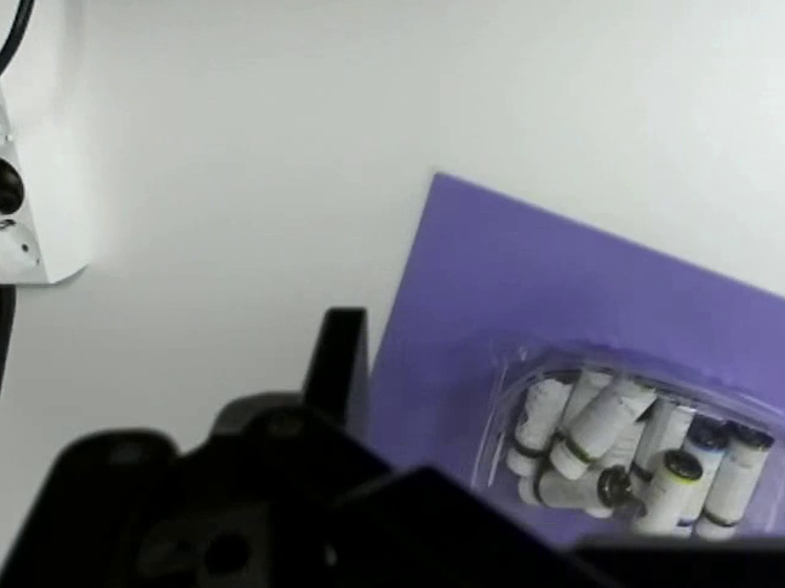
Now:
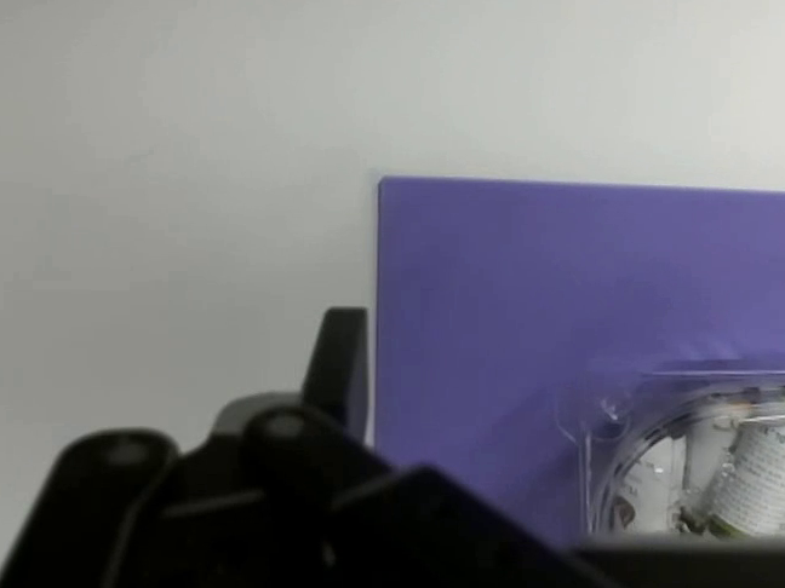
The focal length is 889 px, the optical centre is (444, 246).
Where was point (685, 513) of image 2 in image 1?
[558, 430]
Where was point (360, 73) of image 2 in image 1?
[441, 105]
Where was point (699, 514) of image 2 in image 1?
[565, 432]
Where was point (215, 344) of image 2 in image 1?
[305, 237]
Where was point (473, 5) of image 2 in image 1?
[521, 88]
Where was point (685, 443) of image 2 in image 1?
[570, 388]
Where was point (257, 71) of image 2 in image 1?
[380, 85]
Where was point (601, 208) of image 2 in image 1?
[563, 232]
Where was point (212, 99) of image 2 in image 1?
[348, 92]
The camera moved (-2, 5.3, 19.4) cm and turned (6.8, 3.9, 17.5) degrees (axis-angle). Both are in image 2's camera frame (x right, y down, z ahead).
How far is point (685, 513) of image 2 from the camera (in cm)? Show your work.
Same point in image 1: (558, 430)
Lens distortion: small
Without the rotation = (558, 430) rotated by (-6.8, -3.9, -17.5) degrees = (567, 504)
Parallax in x = 567 - 685 = -118 px
Pixels from centre = 567 - 444 = 123 px
Depth = (focal length · move right - pixels from centre · move ahead) / parallax = (889 · (-2) - 123 · 19.4) / (-118) = (-1778 - 2386.2) / (-118) = -4164.2 / (-118) = 35.3 cm
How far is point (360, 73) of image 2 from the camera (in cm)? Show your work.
Same point in image 1: (441, 105)
Lens distortion: small
Without the rotation = (441, 105) rotated by (-6.8, -3.9, -17.5) degrees = (356, 226)
Parallax in y = 226 - 73 = 153 px
Pixels from centre = 226 - 246 = -20 px
Depth = (focal length · move down - pixels from centre · move ahead) / parallax = (889 · 5.3 - (-20) · 19.4) / 153 = (4711.7 - (-388)) / 153 = 5099.7 / 153 = 33.3 cm
